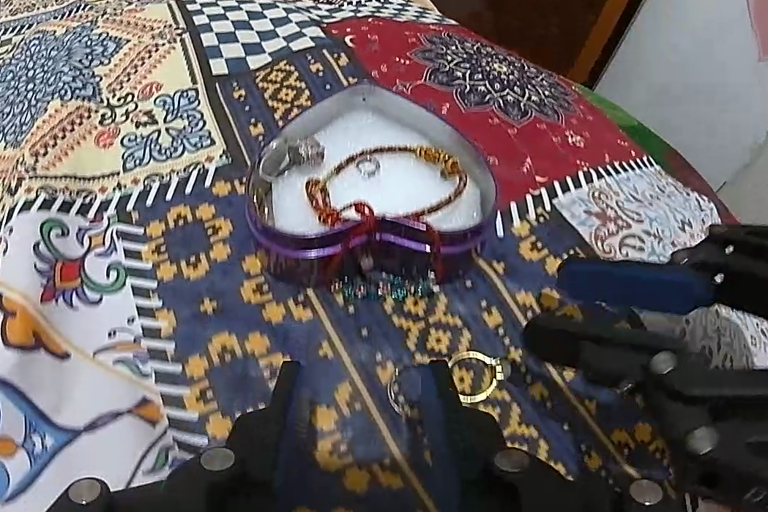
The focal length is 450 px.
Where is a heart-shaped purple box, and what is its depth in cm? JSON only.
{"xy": [400, 247], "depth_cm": 16.8}
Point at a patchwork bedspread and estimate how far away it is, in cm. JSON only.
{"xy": [42, 297], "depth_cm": 14.4}
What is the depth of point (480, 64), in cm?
27.6
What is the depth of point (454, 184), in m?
0.18
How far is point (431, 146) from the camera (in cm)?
20.1
